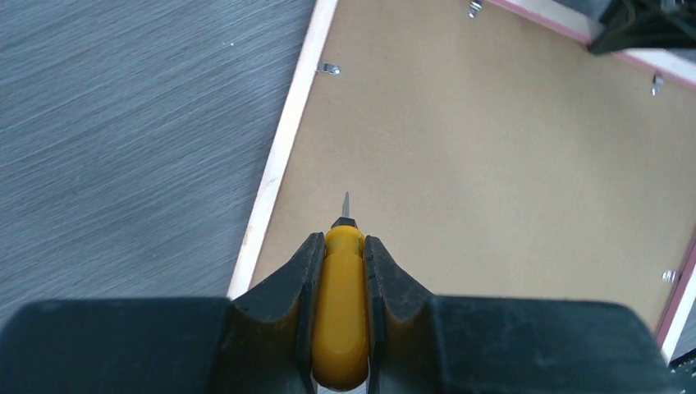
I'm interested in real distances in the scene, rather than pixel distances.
Going straight from the point at (372, 308) to the point at (513, 290) covers 308 mm.
From where the picture was taken, the point at (555, 69) is about 317 mm away.
The vector from the point at (178, 146) to the point at (295, 161) has a length of 97 mm.
From where the picture was taken, the point at (178, 146) is about 291 mm away.
The point at (513, 290) sits 339 mm from the camera.
From the lens, the point at (506, 34) is about 308 mm away.
The range from the camera to the point at (372, 308) is 80 mm.
